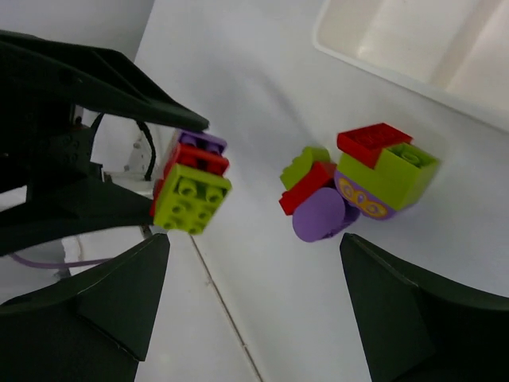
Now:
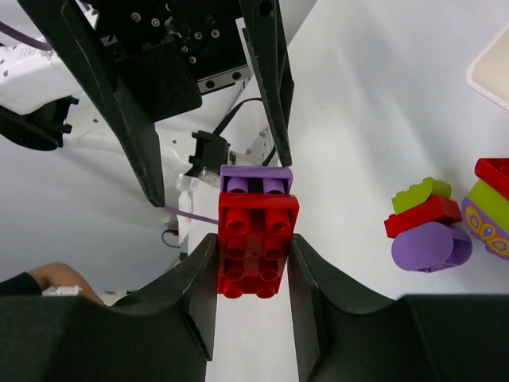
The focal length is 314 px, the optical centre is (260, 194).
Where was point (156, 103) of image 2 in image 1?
moved
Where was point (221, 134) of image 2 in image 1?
[92, 158]
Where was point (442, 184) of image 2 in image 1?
[320, 150]
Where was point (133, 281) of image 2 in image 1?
hidden
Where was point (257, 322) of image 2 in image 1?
[186, 346]
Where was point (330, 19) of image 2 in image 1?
[174, 12]
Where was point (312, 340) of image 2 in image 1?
on the gripper
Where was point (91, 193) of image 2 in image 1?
out of view
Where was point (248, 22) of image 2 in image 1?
moved
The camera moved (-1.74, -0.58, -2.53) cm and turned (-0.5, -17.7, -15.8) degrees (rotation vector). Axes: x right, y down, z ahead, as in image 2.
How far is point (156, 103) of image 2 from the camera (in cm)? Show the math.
In image 1: it moved, so can't triangulate
Estimated depth: about 21.3 cm
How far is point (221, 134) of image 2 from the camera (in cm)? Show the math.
In image 1: (92, 158)
Lens distortion: small
Without the rotation = (92, 158) rotated by (0.5, 17.7, 15.8) degrees = (215, 131)
Parallax in x = 215 - 221 = -6 px, too small to triangulate
Estimated depth: about 92.5 cm
